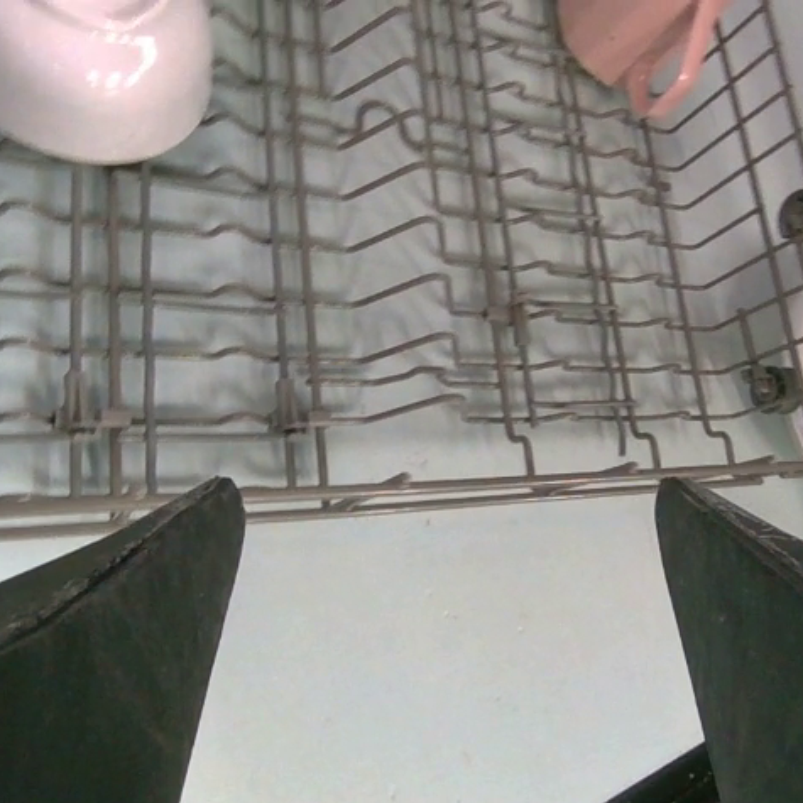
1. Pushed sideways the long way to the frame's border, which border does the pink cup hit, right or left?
Left
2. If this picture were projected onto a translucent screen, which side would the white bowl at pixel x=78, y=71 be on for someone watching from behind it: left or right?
Right
